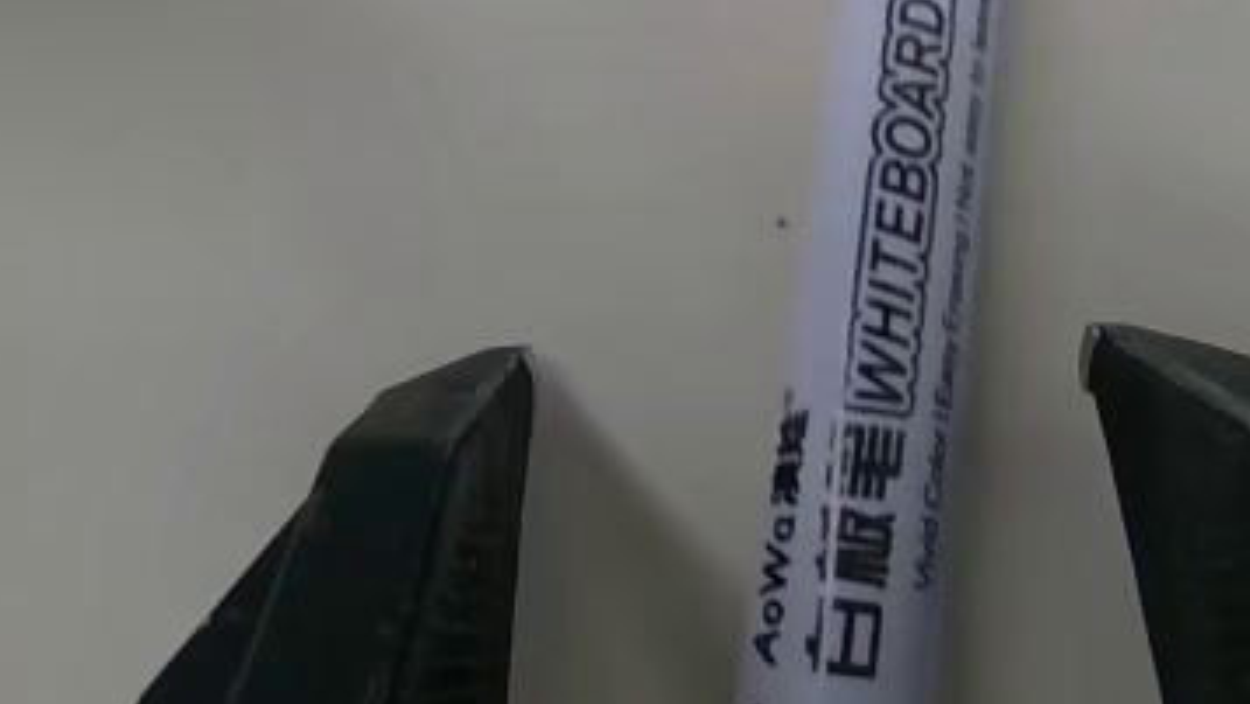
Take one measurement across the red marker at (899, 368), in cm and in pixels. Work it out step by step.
Real size ~ 1.3 cm
Opposite edges: (796, 354), (966, 378)
Apparent size = sqrt((966 - 796)**2 + (378 - 354)**2) = 172 px
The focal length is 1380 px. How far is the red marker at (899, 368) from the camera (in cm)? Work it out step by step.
Distance from the camera = focal length * real size / apparent size = 1380 * 1.3 / 172 = 10.4 cm
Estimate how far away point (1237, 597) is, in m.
0.08
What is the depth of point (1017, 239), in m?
0.12
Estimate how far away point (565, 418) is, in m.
0.11
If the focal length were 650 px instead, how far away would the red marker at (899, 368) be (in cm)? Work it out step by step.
Distance from the camera = focal length * real size / apparent size = 650 * 1.3 / 172 = 4.9 cm
